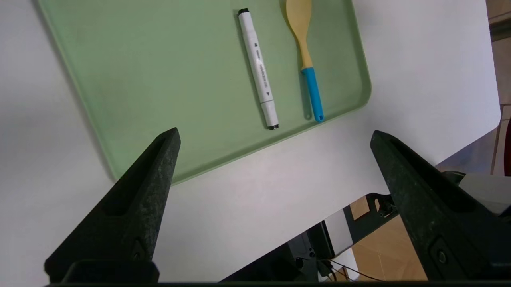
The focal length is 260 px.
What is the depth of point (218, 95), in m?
0.316
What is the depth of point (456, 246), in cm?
7.2
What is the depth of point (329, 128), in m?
0.388
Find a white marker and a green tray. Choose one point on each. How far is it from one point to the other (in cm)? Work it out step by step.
White marker: at (252, 47), depth ≈ 31.6 cm
Green tray: at (153, 52), depth ≈ 28.5 cm
Offset in the image plane ≈ 11.2 cm
Depth offset = 31.6 − 28.5 = 3.1 cm
Distance = √(offset in the image plane² + depth offset²) = √(11.2² + 3.1²) = 11.6 cm
